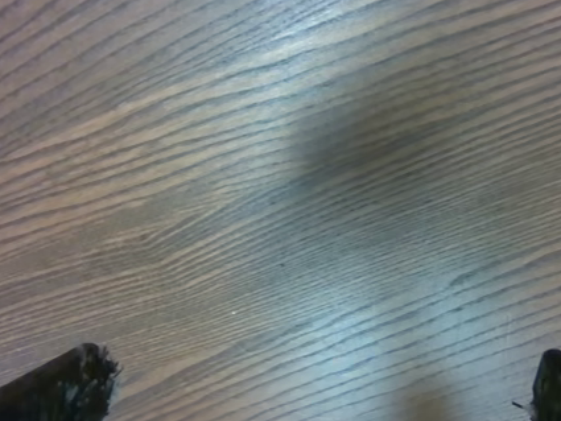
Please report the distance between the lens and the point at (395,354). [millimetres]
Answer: From the lens, the point at (395,354) is about 277 millimetres away.
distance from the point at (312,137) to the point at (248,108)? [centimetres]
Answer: The distance of the point at (312,137) from the point at (248,108) is about 3.8 centimetres.
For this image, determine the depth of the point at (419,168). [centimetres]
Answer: Measured from the camera, the point at (419,168) is 23.5 centimetres away.
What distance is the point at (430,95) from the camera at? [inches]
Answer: The point at (430,95) is at a depth of 8.7 inches.
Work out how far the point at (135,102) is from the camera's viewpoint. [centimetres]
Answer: The point at (135,102) appears at a camera distance of 24.9 centimetres.
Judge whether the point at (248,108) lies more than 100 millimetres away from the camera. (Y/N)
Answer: Y
